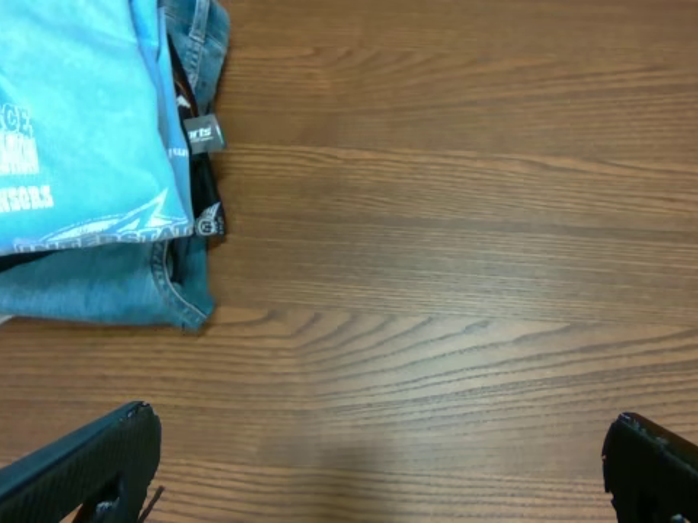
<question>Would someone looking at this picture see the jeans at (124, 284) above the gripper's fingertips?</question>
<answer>yes</answer>
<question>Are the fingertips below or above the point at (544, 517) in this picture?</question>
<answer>above</answer>
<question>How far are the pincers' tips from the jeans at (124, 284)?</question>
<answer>31.3 cm</answer>
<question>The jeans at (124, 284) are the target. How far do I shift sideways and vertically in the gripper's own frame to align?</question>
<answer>19.1 cm to the left, then 9.3 cm down</answer>
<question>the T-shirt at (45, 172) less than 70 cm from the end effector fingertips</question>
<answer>yes</answer>
